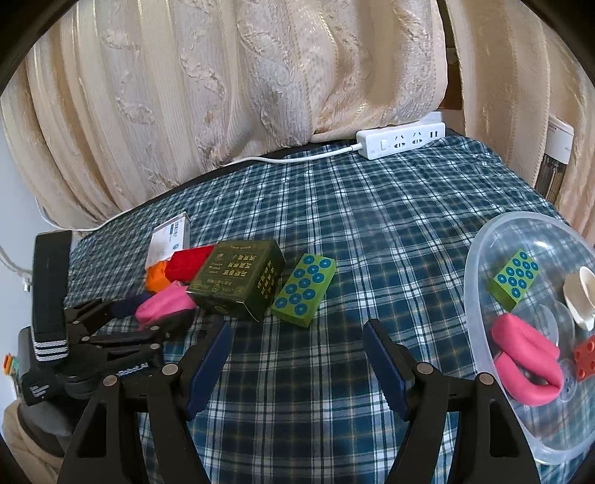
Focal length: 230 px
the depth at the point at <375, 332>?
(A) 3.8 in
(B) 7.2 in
A
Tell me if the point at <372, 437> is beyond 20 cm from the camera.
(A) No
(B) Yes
A
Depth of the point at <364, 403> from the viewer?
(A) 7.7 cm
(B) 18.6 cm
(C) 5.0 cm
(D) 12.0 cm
D
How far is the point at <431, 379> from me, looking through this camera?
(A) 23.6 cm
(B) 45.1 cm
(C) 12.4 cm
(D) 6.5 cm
D
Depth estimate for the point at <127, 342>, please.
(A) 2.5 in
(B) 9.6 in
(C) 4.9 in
C
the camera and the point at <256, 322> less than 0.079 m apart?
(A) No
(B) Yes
A
